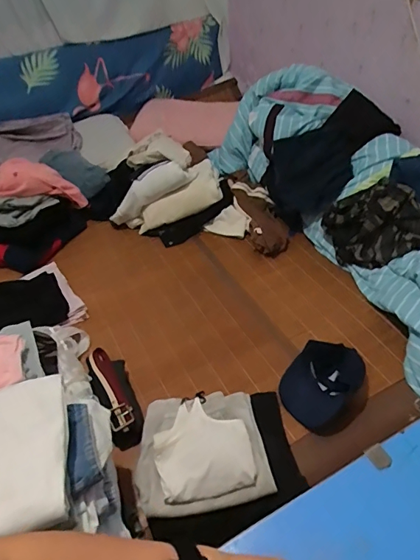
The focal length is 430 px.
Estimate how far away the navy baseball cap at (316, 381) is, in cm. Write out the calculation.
Opposite edges: (353, 348), (304, 427)
Actual size: about 22.2 cm
Apparent size = sqrt((353 - 304)^2 + (427 - 348)^2) = 93 px
Depth = focal length * actual size / apparent size = 430 * 22.2 / 93 = 102.6 cm
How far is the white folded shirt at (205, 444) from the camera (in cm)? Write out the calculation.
Opposite edges: (187, 400), (213, 498)
Actual size: about 20.5 cm
Apparent size = sqrt((213 - 187)^2 + (498 - 400)^2) = 101 px
Depth = focal length * actual size / apparent size = 430 * 20.5 / 101 = 87.3 cm
